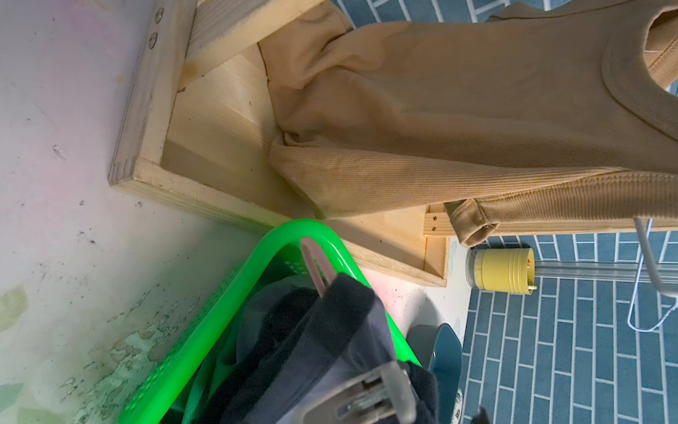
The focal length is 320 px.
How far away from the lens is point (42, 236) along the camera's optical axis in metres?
0.239

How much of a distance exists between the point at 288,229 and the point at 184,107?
15.0cm

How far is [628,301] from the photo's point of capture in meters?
0.740

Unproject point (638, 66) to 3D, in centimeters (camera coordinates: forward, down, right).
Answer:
(22.5, -9.6, 21.3)

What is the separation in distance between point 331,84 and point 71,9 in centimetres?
22.2

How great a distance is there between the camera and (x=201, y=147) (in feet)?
1.070

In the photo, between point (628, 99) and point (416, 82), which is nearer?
point (628, 99)

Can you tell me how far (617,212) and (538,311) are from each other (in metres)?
0.821

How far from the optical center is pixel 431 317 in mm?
707

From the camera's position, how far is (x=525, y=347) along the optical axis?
814mm

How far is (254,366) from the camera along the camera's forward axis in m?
0.229

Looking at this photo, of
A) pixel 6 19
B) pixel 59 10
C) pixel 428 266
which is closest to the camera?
pixel 6 19

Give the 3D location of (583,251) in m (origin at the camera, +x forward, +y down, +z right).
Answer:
(0.780, 0.096, 0.628)

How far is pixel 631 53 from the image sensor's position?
0.767 ft

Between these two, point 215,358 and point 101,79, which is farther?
point 101,79

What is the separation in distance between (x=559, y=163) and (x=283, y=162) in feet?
0.808

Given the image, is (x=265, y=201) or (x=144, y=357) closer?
(x=144, y=357)

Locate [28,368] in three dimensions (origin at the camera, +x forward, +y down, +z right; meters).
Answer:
(0.226, 0.100, -0.212)

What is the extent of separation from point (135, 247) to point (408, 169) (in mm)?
232

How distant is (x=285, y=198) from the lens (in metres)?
0.399

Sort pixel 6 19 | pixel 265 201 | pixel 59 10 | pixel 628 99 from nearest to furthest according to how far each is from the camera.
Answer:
pixel 628 99 → pixel 6 19 → pixel 59 10 → pixel 265 201

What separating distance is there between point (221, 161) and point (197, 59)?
9.9cm

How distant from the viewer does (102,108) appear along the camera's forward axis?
273 mm
